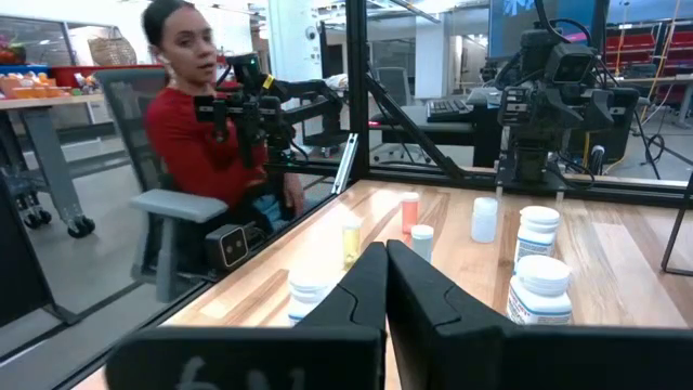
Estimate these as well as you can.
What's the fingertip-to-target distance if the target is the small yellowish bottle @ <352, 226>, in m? The small yellowish bottle @ <352, 226> is 0.348 metres away.
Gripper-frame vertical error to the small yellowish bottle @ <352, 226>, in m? The gripper's vertical error to the small yellowish bottle @ <352, 226>, expressed in its own frame, is 0.140 metres down.
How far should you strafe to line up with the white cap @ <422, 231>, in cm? Around 7.7 centimetres to the right.
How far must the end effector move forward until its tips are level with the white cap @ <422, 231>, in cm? The white cap @ <422, 231> is 28.9 centimetres ahead.
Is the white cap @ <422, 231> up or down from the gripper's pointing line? For pointing at the white cap @ <422, 231>, the required vertical shift in the gripper frame is down.
